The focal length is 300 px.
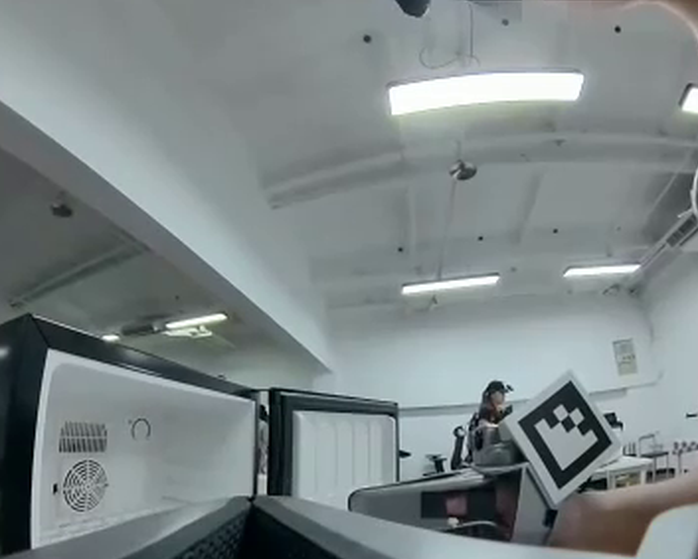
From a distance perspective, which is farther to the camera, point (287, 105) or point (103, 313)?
point (103, 313)

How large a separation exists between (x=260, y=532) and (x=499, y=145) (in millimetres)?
3411

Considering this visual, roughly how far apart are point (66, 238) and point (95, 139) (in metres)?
2.27

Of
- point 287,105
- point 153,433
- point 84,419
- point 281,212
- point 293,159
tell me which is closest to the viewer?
point 84,419

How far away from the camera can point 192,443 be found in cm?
42.4

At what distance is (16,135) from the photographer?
653 millimetres

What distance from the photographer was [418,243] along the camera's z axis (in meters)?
4.09

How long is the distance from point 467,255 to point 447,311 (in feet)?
3.50

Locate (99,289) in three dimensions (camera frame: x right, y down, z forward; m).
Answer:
(-3.447, -0.036, 3.301)

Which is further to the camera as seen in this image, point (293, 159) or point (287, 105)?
point (293, 159)

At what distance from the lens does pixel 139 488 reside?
345 millimetres

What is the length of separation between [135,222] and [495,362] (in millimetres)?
4933

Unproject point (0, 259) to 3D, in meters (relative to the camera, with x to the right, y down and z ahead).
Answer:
(-3.936, -0.547, 2.057)

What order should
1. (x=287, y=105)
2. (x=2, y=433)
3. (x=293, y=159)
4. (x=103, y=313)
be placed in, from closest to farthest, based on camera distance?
(x=2, y=433)
(x=287, y=105)
(x=293, y=159)
(x=103, y=313)

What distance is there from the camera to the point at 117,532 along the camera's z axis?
0.149 ft

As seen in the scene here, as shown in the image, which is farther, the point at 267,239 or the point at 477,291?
the point at 477,291

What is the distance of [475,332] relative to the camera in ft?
15.78

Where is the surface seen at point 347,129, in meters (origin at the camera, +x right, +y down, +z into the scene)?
(0.033, -1.321, 2.678)

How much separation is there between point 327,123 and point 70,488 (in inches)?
113.95

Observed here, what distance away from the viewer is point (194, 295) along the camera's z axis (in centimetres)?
398.1

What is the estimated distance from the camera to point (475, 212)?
3685mm

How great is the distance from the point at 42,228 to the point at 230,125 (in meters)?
2.16

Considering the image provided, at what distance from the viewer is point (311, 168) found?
2983mm
